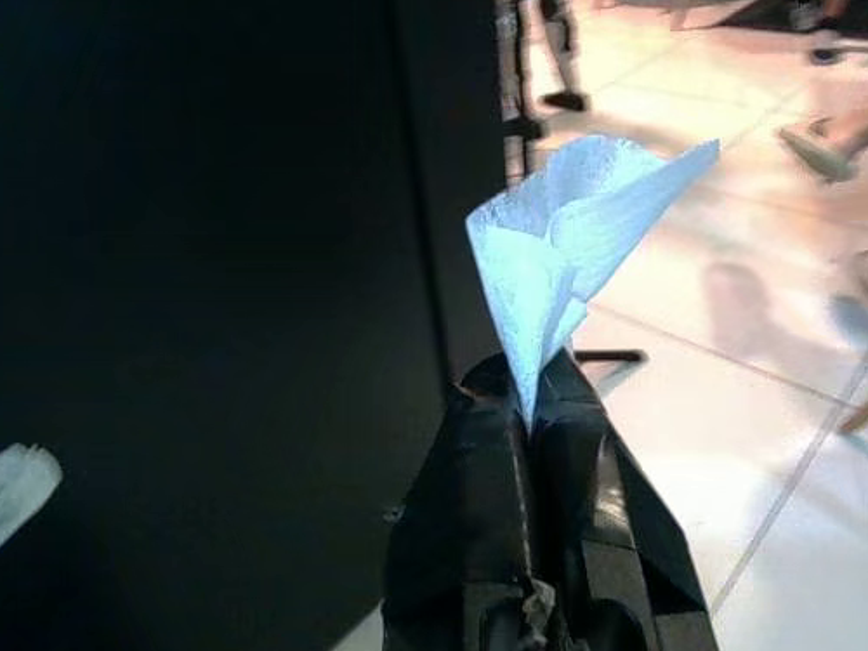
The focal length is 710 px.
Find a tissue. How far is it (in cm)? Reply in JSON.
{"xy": [580, 233], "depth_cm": 10.0}
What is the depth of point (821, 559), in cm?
87.8
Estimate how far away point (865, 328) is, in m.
1.195
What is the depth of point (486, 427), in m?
0.076
